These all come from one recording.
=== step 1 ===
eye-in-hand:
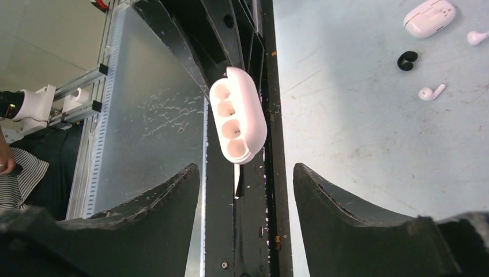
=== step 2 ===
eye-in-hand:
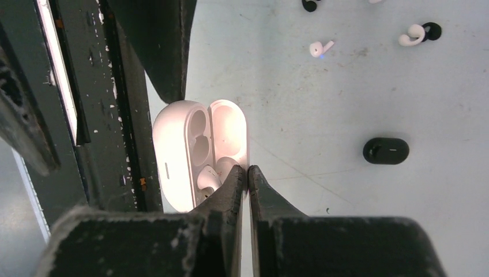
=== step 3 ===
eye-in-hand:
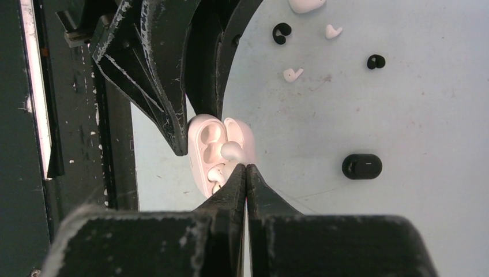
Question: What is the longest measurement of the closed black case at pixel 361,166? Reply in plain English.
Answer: Somewhere around 62 millimeters.

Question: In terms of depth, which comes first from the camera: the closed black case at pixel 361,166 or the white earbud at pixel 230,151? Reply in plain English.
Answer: The white earbud is the nearer one.

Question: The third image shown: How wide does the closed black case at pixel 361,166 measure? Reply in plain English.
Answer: That'd be about 39 millimeters.

